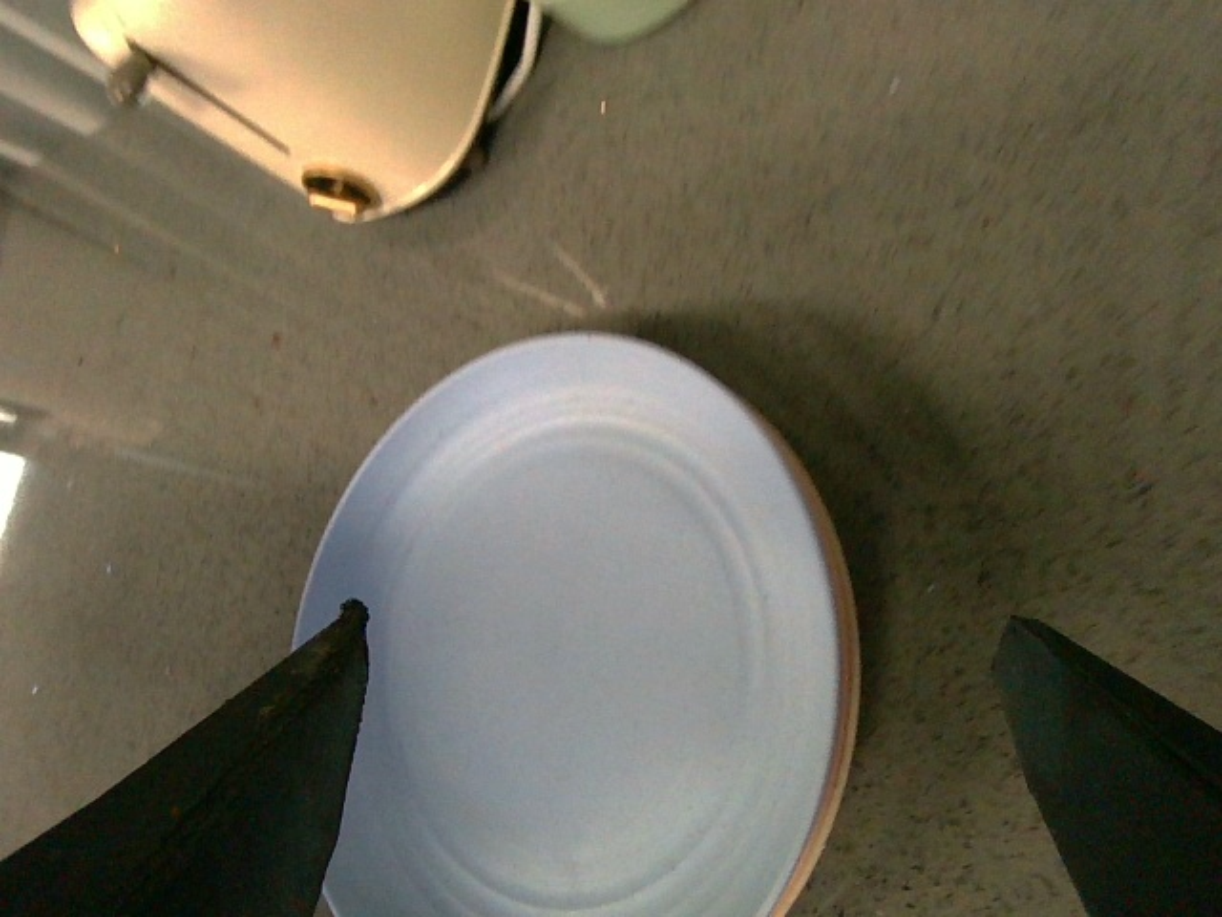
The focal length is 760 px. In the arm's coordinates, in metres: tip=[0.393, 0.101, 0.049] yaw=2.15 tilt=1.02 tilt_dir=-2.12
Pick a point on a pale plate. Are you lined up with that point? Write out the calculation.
Pale plate: pixel (592, 562)
Where the gripper would land if lowered vertically: (938, 702)
Offset right in the image ≈ -0.107 m
Offset up in the image ≈ 0.050 m
Image right, in the arm's axes = (cos(yaw), sin(yaw)) = (cos(2.15), sin(2.15)) = (-0.547, 0.837)
Image up, in the arm's axes = (-sin(yaw), cos(yaw)) = (-0.837, -0.547)
Move = offset right · image right + offset up · image up = -0.107 · (-0.547, 0.837) + 0.050 · (-0.837, -0.547) = (0.017, -0.117) m
Goal = tip + move = (0.393, 0.101) + (0.017, -0.117) = (0.410, -0.016) m
Distance to move = √(0.017² + (-0.117)²) = 0.118 m
Lined up (within 0.02 m)? 0.118 ≥ 0.02, so no
